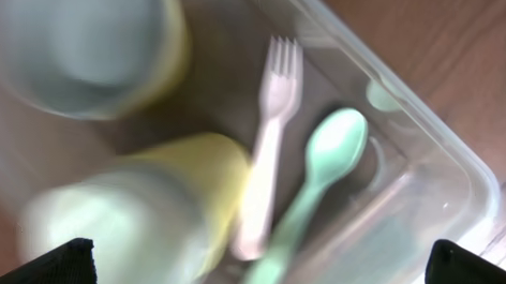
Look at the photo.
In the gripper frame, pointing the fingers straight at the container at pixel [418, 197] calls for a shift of 11 centimetres to the right and 7 centimetres down.
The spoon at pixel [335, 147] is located 17 centimetres from the end effector's fingertips.
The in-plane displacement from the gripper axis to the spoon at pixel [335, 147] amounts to 6 centimetres to the right and 4 centimetres down.
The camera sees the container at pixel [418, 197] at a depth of 24 centimetres.
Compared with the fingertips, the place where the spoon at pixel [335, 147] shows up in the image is higher.
